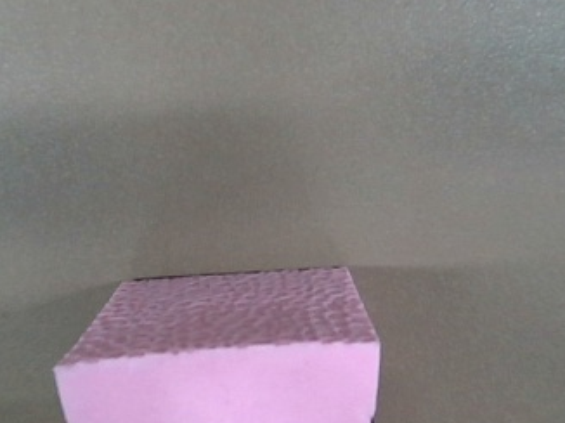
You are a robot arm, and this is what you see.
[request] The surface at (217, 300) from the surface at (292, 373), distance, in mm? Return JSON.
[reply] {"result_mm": 36}
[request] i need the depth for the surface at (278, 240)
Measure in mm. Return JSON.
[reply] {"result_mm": 179}
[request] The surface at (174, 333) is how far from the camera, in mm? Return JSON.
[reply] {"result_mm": 133}
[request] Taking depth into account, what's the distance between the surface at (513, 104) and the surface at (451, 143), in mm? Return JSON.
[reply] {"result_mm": 18}
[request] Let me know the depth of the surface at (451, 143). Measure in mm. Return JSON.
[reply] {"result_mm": 173}
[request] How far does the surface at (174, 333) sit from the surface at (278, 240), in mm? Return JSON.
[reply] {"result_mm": 53}
